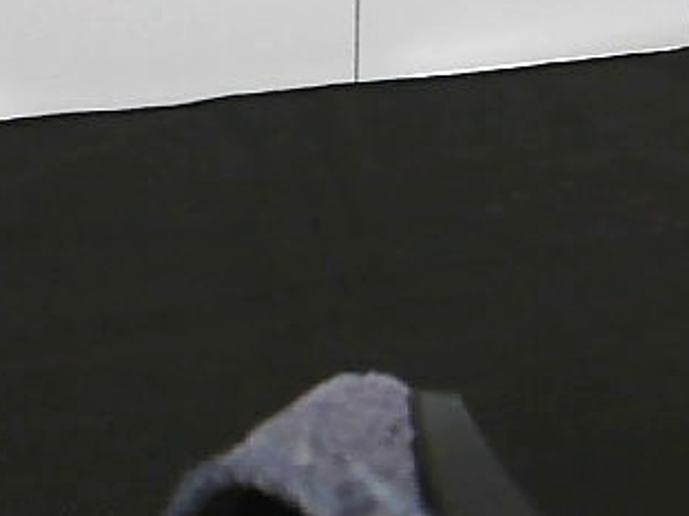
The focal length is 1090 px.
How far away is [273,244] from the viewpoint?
86.5cm

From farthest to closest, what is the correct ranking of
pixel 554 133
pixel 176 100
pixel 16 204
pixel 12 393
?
pixel 176 100 > pixel 554 133 > pixel 16 204 > pixel 12 393

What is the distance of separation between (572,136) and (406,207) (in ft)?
0.64

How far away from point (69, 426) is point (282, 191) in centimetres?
28.9

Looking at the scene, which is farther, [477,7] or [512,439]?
[477,7]

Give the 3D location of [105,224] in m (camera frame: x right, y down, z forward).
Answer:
(-0.191, -0.027, 0.887)

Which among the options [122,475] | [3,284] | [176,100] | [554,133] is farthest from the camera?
[176,100]

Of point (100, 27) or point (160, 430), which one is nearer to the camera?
point (160, 430)

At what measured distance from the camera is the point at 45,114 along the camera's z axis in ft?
3.44

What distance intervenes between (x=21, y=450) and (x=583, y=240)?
446 millimetres

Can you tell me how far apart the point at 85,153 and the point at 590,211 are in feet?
1.45

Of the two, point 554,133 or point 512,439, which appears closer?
point 512,439

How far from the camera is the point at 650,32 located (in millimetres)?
1189

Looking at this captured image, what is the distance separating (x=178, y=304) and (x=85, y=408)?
0.11 metres

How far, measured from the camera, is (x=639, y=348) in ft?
2.52

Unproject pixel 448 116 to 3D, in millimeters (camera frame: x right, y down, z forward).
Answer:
(98, -134, 1021)

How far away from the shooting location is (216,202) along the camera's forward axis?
911mm

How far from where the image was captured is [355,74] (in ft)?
3.66

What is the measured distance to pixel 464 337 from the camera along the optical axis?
0.78m

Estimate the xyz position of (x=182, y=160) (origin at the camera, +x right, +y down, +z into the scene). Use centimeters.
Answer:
(-14.2, -8.6, 96.3)

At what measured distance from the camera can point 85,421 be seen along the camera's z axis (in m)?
0.72

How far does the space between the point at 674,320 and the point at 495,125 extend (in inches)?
11.56

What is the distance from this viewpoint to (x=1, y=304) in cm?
81.1
